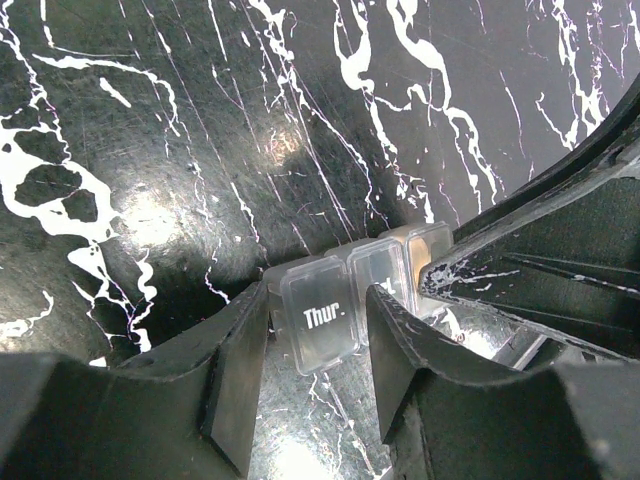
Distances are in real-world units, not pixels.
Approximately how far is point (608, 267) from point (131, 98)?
16.1 centimetres

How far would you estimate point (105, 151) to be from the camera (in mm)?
123

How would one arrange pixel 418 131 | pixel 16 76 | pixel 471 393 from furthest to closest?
pixel 418 131 > pixel 16 76 > pixel 471 393

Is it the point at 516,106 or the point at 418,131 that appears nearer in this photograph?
the point at 418,131

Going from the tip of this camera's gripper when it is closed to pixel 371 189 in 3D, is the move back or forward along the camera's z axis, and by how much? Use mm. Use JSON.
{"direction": "forward", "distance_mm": 30}

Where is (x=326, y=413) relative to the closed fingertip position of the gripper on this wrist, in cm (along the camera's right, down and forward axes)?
(0.4, 5.6, 2.2)

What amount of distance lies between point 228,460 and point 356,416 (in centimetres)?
10.2

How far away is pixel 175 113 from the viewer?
0.438 ft

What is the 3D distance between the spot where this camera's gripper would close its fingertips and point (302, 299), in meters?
0.014

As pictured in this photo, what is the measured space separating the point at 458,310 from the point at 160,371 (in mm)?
178

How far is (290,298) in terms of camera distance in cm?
13.4

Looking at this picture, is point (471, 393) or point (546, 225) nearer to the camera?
point (471, 393)

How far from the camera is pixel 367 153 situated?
0.177 meters

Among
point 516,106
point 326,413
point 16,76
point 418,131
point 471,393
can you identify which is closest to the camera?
point 471,393

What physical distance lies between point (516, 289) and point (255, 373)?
0.305 feet

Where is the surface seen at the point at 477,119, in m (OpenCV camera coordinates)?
(0.086, -0.069, 0.215)

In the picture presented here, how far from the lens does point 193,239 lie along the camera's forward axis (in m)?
0.139

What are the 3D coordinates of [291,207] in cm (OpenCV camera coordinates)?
(-1.2, -1.5, 15.8)

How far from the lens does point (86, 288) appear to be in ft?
0.400

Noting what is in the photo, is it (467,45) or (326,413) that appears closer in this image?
(326,413)

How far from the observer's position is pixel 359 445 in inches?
7.16

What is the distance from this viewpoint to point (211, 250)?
142 millimetres

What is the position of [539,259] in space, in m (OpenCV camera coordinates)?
(0.072, 0.005, 0.128)

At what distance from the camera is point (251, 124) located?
148mm

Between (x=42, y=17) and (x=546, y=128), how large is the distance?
26.5cm

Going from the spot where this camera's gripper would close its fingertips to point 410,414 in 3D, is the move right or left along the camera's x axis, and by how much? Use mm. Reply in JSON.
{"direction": "right", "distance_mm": 20}

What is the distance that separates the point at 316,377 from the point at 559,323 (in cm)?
9.6
